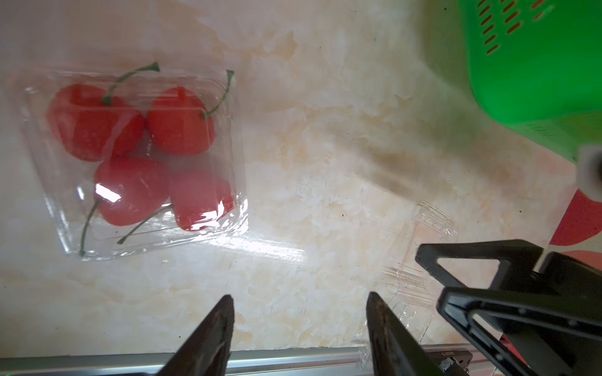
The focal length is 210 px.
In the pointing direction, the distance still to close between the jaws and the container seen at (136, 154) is 2.3 inches.
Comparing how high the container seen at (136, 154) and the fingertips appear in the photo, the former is higher.
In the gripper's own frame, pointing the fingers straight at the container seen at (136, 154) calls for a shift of 3.8 inches left and 1.8 inches up.
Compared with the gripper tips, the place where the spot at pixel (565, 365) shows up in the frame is lower.
